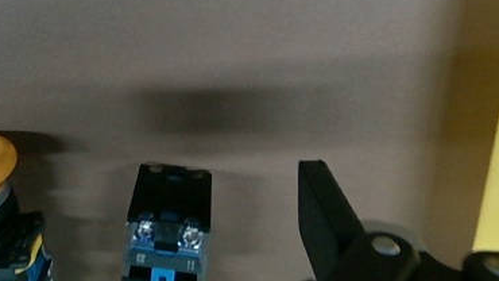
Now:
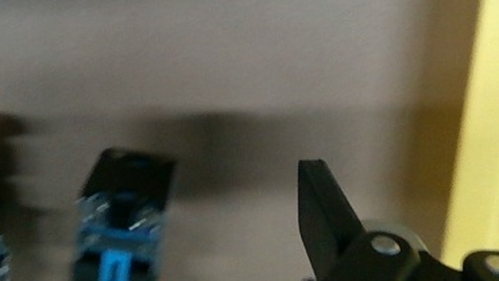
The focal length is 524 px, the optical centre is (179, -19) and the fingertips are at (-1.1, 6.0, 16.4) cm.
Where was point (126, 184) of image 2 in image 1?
[167, 203]
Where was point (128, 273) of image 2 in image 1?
out of view
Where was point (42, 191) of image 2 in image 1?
[83, 202]
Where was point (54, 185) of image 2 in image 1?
[95, 197]
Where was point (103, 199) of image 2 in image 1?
[147, 220]
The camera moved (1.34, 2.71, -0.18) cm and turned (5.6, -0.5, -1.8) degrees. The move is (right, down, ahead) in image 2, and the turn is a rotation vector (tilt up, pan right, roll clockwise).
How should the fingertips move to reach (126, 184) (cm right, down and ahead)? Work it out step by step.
In image 1: (167, 203)
Lens distortion: small
Corrected for the turn = (167, 203) rotated by (-5.6, 0.5, 1.8) degrees = (163, 266)
Parallax in y = 266 - 184 = 82 px
Pixels from centre = 266 - (-19) = 285 px
Depth = (focal length * move down - pixels from centre * move ahead) / parallax = (524 * 2.71 - 285 * (-0.18)) / 82 = (1420.04 - (-51.3)) / 82 = 1471.34 / 82 = 17.9 cm
Right of the camera = (x - centre x) * depth / focal length = (126 - 179) * 17.9 / 524 = -1.8 cm
Down from the camera = (y - centre y) * depth / focal length = (184 - (-19)) * 17.9 / 524 = 6.9 cm
From the fingertips = (right, down, depth) - fingertips = (-1.8, 6.9, 17.9) - (-1.1, 6.0, 16.4) = (-0.7, 0.9, 1.5) cm
Between the fingers? maybe
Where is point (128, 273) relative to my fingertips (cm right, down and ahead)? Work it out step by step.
In image 1: out of view, so can't triangulate
Estimated depth ~ 17.4 cm
Right of the camera = (x - centre x) * depth / focal length = (128 - 179) * 17.4 / 524 = -1.7 cm
Down from the camera = (y - centre y) * depth / focal length = (273 - (-19)) * 17.4 / 524 = 9.7 cm
From the fingertips = (right, down, depth) - fingertips = (-1.7, 9.7, 17.4) - (-1.1, 6.0, 16.4) = (-0.6, 3.7, 1.0) cm
Between the fingers? no
